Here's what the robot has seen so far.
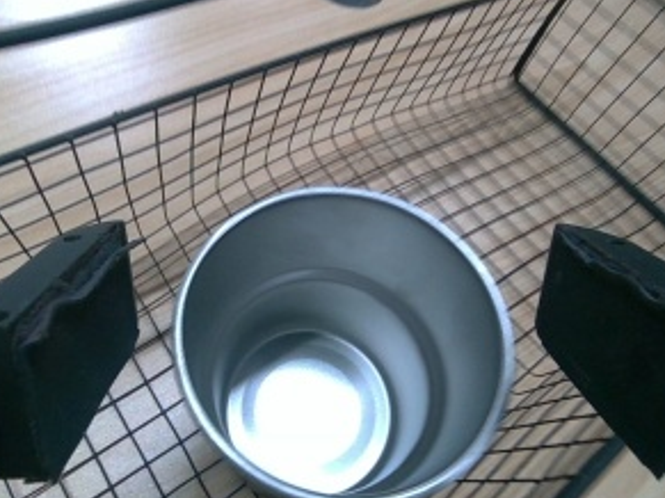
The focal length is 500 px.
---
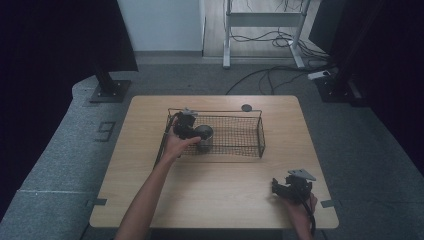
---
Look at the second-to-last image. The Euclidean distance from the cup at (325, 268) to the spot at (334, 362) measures 4.9 cm.
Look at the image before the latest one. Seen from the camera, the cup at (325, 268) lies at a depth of 16.1 cm.
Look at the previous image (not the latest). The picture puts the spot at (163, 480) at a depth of 16.5 cm.
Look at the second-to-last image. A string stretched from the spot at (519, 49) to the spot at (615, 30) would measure 8.9 cm.
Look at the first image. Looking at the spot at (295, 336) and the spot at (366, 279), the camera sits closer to the spot at (366, 279).
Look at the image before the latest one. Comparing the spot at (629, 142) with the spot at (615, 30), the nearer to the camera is the spot at (629, 142).
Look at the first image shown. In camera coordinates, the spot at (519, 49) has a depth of 32.5 cm.
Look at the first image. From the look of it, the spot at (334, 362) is 19.2 cm from the camera.
